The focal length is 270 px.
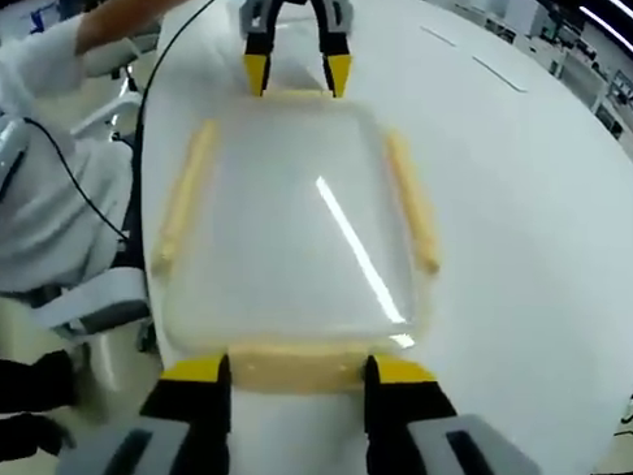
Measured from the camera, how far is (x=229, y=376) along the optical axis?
0.313ft

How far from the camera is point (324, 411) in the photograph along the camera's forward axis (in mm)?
109

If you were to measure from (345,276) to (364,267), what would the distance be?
0.012 meters

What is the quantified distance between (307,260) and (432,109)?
21.6 centimetres

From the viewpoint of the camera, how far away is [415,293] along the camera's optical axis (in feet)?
0.458

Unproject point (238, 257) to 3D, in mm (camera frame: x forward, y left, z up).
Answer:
(147, 43, -11)

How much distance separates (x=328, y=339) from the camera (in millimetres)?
127

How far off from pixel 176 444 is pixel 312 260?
0.376 feet

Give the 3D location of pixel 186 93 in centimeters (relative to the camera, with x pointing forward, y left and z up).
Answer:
(23.8, 13.5, 15.5)

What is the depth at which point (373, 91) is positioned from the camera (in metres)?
0.252

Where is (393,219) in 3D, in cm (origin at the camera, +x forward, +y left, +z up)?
(16.9, -4.9, 1.1)

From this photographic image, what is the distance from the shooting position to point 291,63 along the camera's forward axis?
28.0 centimetres

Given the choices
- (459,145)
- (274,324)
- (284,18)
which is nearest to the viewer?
(274,324)

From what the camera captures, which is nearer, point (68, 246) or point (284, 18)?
point (68, 246)

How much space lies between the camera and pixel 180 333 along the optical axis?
0.123 metres

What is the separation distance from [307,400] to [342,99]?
0.800 feet

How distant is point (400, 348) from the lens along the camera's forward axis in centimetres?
12.6

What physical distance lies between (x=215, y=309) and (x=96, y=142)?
57.6 cm

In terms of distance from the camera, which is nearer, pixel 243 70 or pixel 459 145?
pixel 459 145

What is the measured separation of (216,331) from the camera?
0.411 ft

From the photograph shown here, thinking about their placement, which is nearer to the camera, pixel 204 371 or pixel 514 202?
pixel 204 371

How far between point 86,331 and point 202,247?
56.6 centimetres

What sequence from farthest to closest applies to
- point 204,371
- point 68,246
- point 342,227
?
1. point 68,246
2. point 342,227
3. point 204,371
